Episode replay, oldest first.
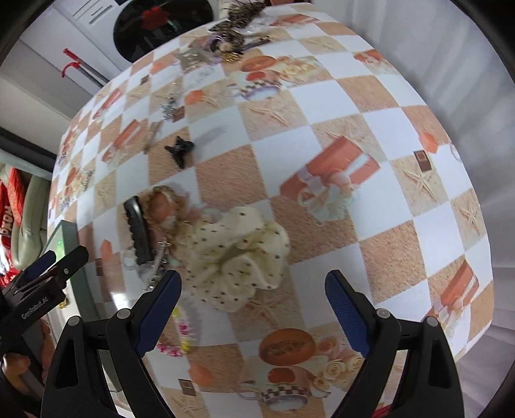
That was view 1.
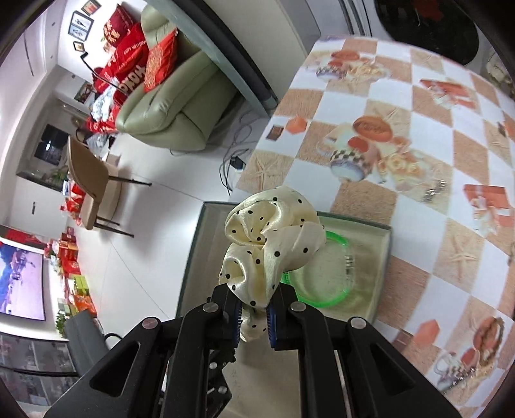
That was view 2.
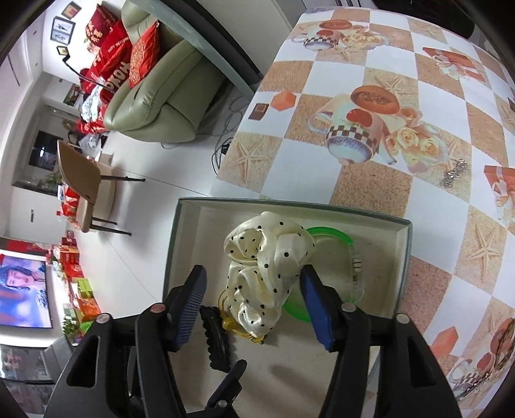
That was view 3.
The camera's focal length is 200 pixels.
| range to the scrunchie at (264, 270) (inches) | 4.5 |
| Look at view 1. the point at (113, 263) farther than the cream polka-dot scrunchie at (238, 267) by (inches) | 2.9 |
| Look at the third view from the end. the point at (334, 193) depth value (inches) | 6.7 |
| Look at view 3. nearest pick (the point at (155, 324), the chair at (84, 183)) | point at (155, 324) |
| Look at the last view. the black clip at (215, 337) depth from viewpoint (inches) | 7.0 |
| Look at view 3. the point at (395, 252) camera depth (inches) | 4.9 |
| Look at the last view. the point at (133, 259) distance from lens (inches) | 51.5 |
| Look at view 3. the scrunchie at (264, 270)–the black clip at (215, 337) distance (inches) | 4.8 |
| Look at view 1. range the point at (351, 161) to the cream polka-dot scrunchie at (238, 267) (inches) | 5.7 |
